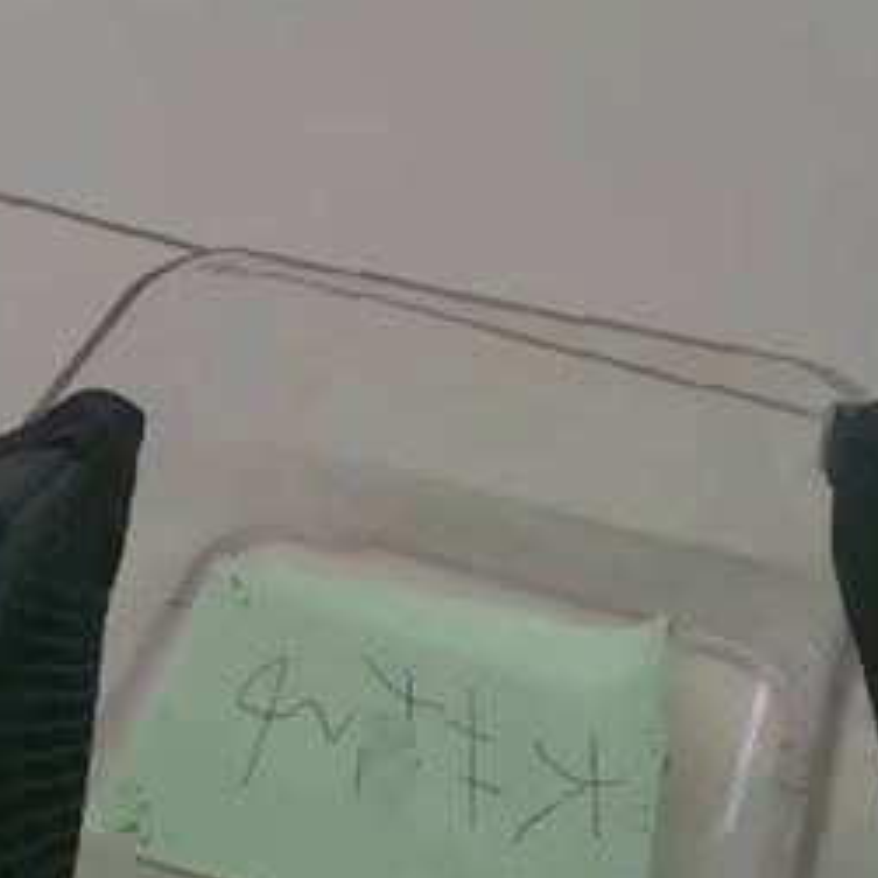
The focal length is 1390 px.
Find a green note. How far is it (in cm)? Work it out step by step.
Position in the image: (348, 739)
Edge pixels: (144, 723), (655, 800)
Span in the image = sqrt((655 - 144)^2 + (800 - 723)^2) = 517 px
Real span ≈ 8.4 cm
Depth = focal length * real span / span in the image = 1390 * 8.4 / 517 = 22.6 cm
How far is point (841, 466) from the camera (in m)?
0.096
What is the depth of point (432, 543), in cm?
26.2
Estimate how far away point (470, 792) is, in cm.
21.7
